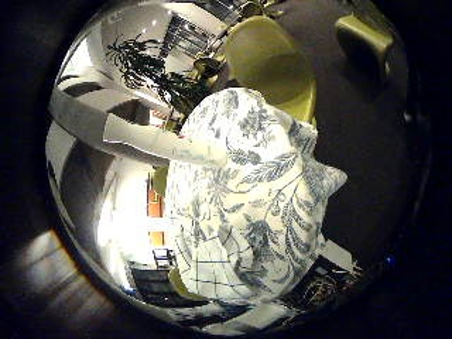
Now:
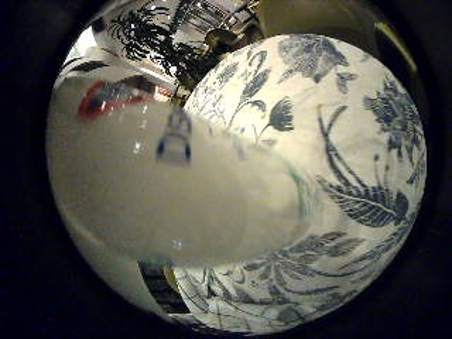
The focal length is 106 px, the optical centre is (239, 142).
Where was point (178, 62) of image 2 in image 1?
[172, 91]
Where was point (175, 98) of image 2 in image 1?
[170, 120]
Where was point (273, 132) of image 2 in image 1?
[215, 140]
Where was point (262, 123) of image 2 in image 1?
[213, 137]
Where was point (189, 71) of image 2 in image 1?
[182, 98]
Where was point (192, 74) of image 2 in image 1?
[185, 100]
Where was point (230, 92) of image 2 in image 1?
[205, 124]
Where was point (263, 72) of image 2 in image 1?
[215, 114]
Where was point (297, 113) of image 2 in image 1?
[221, 132]
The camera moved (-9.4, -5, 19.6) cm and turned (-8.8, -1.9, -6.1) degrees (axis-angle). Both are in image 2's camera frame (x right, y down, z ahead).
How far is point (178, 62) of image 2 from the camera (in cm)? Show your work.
Match in image 1: (172, 91)
Lens distortion: too large to triangulate
Depth ≈ 110.1 cm
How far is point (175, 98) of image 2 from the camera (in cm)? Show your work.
Match in image 1: (170, 120)
Lens distortion: too large to triangulate
Depth ≈ 249.4 cm
